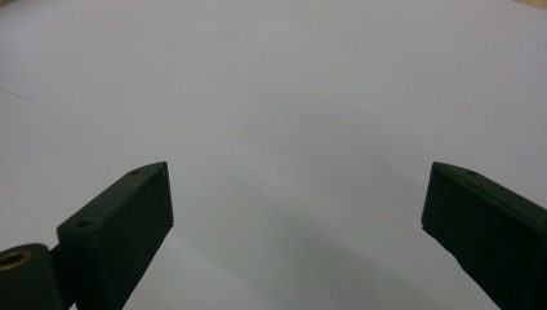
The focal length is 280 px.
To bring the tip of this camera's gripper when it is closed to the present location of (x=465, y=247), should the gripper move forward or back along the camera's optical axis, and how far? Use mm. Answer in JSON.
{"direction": "back", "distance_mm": 35}

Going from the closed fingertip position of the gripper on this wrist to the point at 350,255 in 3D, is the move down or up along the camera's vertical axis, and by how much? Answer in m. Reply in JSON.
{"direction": "down", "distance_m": 0.043}

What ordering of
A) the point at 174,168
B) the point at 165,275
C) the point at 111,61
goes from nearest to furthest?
the point at 165,275, the point at 174,168, the point at 111,61

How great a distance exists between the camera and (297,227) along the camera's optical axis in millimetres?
146

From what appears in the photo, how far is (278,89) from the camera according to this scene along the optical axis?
7.84 inches

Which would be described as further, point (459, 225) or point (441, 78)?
point (441, 78)

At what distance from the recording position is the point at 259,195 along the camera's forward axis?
155mm

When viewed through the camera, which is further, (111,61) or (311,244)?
(111,61)

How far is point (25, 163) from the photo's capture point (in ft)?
0.529

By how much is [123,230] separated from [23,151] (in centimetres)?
14.9

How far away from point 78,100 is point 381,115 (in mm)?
205

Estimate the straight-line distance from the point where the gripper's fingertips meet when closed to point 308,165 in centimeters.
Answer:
5.5

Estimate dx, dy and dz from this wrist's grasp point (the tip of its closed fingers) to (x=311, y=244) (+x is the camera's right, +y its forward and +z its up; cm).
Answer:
(1.1, 2.9, -3.9)

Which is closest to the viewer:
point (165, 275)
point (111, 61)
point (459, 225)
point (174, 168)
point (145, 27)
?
point (459, 225)

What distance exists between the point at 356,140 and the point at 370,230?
5.8cm

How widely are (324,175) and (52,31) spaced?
0.247 meters

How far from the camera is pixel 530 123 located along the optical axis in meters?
0.191

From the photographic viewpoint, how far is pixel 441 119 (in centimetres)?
19.0

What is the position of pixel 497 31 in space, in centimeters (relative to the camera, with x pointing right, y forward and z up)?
(20.1, 25.0, 11.0)

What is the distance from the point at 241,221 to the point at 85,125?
12.0cm

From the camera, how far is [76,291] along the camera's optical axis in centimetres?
6.0

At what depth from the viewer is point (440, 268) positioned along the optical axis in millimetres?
137

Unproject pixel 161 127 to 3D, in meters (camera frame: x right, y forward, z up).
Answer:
(-0.071, 0.178, 0.017)

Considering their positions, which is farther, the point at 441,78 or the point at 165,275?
the point at 441,78

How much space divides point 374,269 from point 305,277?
0.113 feet

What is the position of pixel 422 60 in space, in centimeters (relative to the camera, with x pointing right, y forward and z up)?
(12.0, 22.3, 7.6)

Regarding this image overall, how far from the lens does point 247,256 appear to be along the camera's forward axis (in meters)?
0.137
